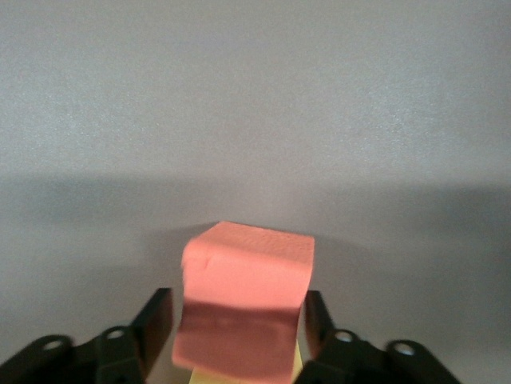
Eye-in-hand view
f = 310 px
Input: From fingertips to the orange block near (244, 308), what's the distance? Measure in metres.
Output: That's about 0.027 metres.
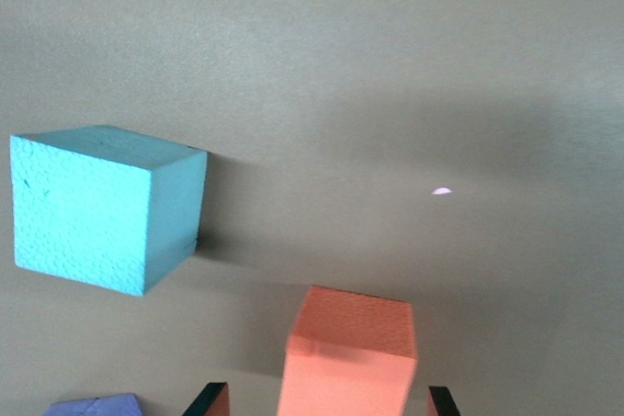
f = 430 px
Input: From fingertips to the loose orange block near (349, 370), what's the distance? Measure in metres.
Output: That's about 0.037 metres.
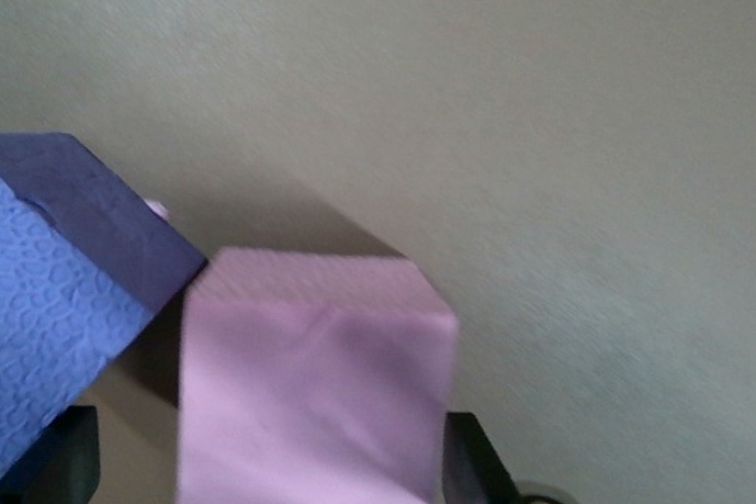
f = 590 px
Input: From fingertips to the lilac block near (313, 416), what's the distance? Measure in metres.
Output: That's about 0.039 metres.
